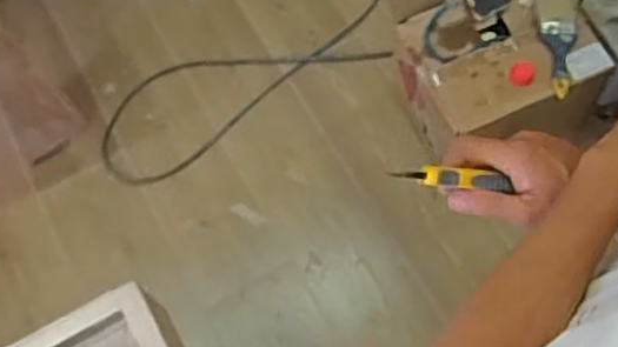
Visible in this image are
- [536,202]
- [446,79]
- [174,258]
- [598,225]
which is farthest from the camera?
[174,258]

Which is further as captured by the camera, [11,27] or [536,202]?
[11,27]

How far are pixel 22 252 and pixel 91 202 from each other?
0.173 meters

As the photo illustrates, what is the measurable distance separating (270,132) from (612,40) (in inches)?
30.72

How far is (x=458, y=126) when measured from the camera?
54.17 inches

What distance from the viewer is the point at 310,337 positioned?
1552mm

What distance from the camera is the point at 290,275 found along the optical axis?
1.609m

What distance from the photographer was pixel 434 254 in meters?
1.583

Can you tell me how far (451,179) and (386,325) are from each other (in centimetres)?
105.0

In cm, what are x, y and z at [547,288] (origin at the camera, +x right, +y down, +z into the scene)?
(14.9, 7.2, 46.2)

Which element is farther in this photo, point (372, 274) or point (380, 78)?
point (380, 78)

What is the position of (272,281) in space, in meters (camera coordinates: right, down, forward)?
(-0.076, 0.228, 1.604)

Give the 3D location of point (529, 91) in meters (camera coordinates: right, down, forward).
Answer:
(0.427, -0.160, 1.428)

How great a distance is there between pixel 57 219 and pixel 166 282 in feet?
0.939

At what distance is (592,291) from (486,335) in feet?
0.252

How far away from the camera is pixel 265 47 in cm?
180.6

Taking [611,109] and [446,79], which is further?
[611,109]

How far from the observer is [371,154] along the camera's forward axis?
1.688 meters

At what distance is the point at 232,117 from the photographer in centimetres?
171.0

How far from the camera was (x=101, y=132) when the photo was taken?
1.750 m

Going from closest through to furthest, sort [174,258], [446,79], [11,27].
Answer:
[446,79], [174,258], [11,27]

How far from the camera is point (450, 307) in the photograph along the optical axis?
1.548 m

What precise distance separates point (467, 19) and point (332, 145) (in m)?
0.412
